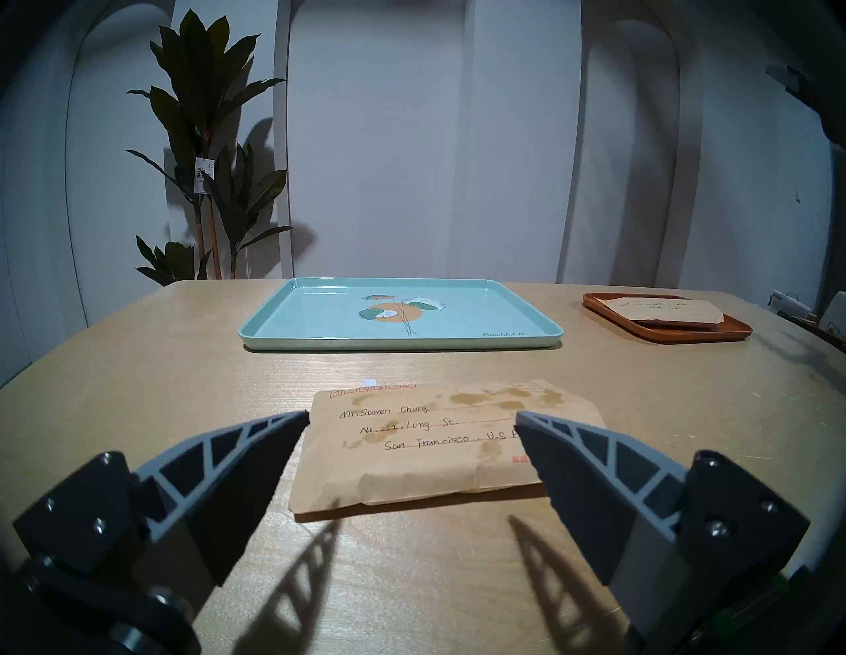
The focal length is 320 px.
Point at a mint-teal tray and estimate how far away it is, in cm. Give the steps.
Position in the image: (298, 315)
Opposite edges: (251, 315), (544, 314)
Span in pixels = sqrt((544 - 251)**2 + (315 - 314)**2) = 293 px
Actual span ~ 34.4 cm
Depth = focal length * actual span / span in pixels = 320 * 34.4 / 293 = 37.6 cm
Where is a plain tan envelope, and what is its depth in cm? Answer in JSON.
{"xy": [664, 308], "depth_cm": 41.5}
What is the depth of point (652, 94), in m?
1.446
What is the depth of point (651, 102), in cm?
146.1
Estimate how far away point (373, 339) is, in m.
0.306
